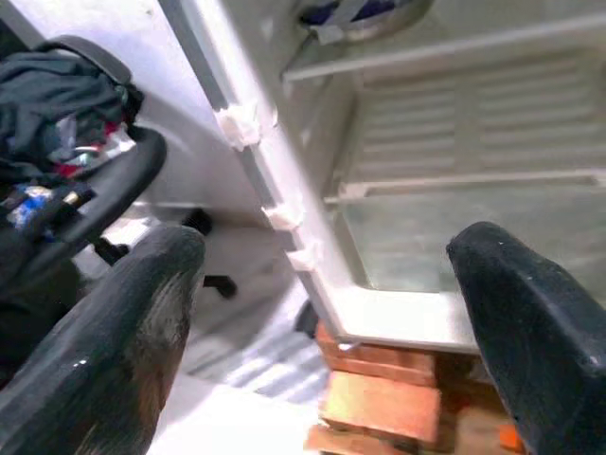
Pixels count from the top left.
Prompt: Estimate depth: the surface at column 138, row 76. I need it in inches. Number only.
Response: 38.0

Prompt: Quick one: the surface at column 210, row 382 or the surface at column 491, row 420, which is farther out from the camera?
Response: surface at column 210, row 382

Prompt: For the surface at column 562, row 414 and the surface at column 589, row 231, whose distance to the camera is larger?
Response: surface at column 589, row 231

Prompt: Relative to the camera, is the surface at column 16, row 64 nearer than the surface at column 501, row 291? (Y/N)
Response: N.

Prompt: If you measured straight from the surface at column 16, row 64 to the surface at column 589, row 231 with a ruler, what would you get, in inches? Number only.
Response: 42.7

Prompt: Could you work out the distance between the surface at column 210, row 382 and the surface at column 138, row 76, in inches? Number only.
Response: 30.8

